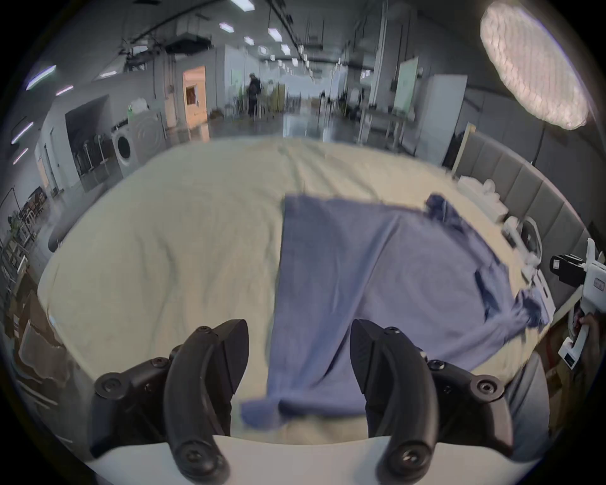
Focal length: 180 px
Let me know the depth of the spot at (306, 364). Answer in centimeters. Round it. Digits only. 18
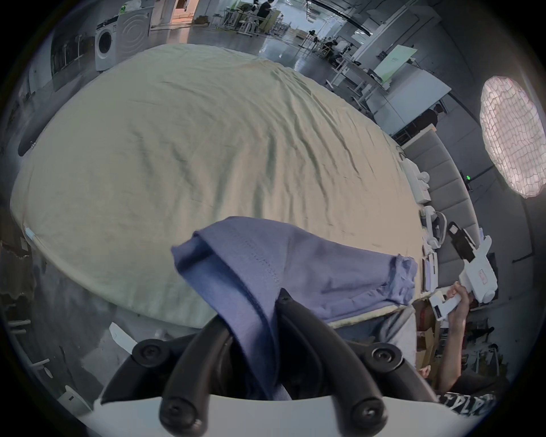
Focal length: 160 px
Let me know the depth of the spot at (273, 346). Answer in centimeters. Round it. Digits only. 8
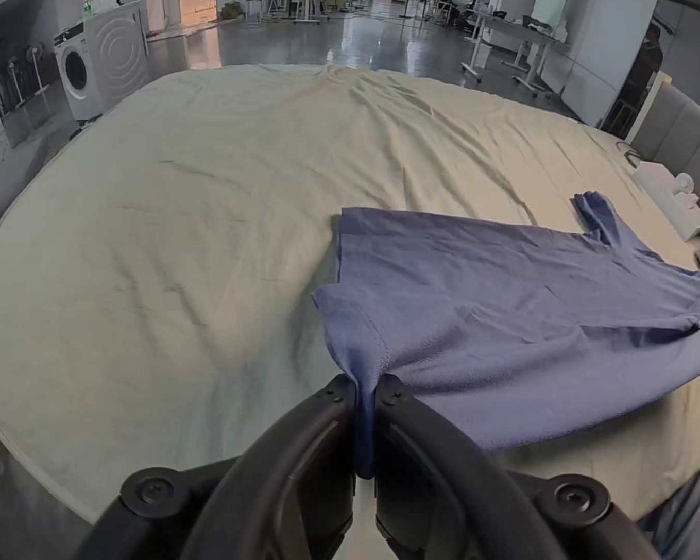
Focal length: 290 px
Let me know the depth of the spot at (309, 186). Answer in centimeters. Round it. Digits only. 42
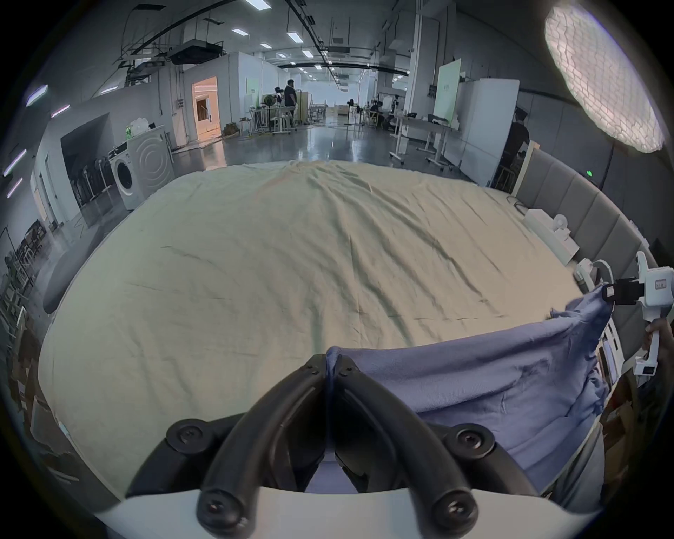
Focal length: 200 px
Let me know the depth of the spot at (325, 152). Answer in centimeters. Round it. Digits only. 293
